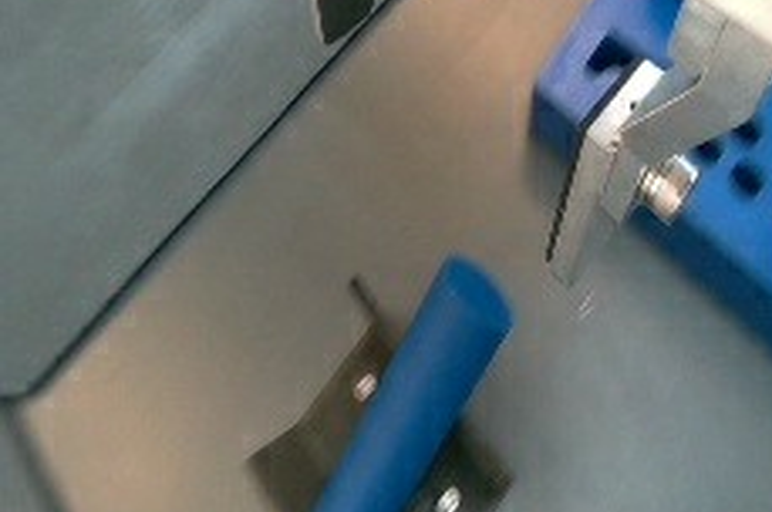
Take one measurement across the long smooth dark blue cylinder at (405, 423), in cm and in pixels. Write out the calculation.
Actual span ≈ 3.7 cm
Edge pixels: (371, 405), (440, 441)
Apparent span = √((440 − 371)² + (441 − 405)²) = 78 px
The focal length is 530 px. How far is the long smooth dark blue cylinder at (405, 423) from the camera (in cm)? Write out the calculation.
Depth = focal length × actual span ÷ apparent span = 530 × 3.7 ÷ 78 = 25.1 cm
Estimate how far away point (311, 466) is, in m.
0.334
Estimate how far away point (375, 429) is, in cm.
26.7
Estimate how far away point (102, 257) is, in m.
0.385
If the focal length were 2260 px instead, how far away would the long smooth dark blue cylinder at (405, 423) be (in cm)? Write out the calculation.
Depth = focal length × actual span ÷ apparent span = 2260 × 3.7 ÷ 78 = 107.2 cm
